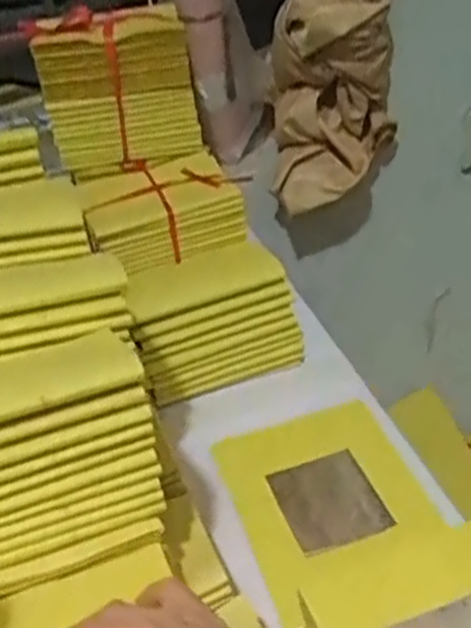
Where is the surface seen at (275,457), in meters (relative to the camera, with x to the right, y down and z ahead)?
(0.037, 0.134, 0.721)

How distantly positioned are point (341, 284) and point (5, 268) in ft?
3.42

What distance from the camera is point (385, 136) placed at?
3.746 ft

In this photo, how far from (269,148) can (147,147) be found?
0.772 feet

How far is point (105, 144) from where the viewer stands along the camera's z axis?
3.120 feet

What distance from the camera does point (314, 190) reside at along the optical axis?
1109 mm

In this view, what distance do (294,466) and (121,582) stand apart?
279mm

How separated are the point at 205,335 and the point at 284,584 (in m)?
0.28

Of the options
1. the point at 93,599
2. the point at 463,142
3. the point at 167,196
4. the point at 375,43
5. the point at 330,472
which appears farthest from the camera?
the point at 463,142

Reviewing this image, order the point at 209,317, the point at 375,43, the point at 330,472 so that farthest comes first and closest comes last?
the point at 375,43 > the point at 209,317 > the point at 330,472

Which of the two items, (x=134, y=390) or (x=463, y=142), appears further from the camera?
(x=463, y=142)

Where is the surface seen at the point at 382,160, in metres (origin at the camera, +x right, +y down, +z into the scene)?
(0.213, -0.215, 1.163)

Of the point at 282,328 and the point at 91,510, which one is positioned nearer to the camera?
the point at 91,510

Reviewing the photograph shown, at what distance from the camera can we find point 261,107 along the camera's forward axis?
1101mm

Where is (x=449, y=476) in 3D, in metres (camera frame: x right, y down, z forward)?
(0.363, 0.274, 1.287)

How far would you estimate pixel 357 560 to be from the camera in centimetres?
61.0

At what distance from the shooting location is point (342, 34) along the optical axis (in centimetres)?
99.3

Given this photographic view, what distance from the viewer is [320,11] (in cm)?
96.7

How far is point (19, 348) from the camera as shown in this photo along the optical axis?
0.57 metres

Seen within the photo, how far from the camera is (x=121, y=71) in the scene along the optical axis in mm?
914

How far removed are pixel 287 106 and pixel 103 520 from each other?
0.74 meters

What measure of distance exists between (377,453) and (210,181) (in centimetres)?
36.1

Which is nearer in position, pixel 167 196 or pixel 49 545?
pixel 49 545
